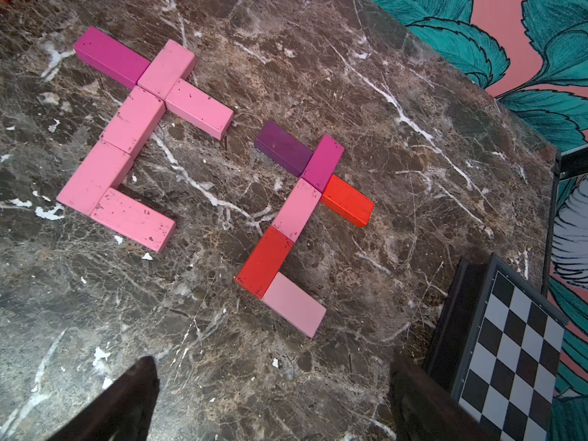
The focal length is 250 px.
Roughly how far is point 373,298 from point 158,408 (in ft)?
0.75

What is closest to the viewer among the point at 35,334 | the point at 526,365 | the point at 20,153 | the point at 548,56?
the point at 35,334

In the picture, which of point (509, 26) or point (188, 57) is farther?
point (509, 26)

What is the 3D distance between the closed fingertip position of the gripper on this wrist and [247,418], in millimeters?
167

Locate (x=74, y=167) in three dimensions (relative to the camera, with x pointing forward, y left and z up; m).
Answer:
(0.205, 0.197, 0.044)

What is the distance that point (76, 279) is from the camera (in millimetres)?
189

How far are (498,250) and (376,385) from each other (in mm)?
253

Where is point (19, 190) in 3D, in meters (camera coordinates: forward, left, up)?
(0.187, 0.230, 0.023)

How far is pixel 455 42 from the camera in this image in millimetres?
434

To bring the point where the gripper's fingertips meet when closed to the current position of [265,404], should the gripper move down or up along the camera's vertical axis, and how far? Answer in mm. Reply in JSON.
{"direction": "down", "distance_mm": 104}

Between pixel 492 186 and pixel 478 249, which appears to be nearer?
pixel 478 249

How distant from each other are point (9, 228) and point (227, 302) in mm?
187

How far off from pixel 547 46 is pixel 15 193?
2.196 feet

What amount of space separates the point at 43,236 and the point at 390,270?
341 mm

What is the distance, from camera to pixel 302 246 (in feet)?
0.88

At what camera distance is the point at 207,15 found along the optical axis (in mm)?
286

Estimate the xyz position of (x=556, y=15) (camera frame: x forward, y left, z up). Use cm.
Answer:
(37.2, -34.7, 25.6)

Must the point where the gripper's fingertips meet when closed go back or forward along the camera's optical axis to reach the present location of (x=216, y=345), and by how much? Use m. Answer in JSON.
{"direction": "forward", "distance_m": 0.123}

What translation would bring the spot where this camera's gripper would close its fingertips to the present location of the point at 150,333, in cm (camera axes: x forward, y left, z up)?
(10.6, 11.5, -3.8)

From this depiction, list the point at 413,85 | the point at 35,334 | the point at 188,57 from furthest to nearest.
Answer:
the point at 413,85 > the point at 188,57 > the point at 35,334

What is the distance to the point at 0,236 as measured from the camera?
176mm

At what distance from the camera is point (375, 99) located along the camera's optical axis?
1.149 ft

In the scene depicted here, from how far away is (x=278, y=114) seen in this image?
292mm

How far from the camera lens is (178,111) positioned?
241 mm

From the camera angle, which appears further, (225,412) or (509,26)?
(509,26)

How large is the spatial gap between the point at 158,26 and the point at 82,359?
31.2 cm

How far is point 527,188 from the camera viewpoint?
1.383 feet
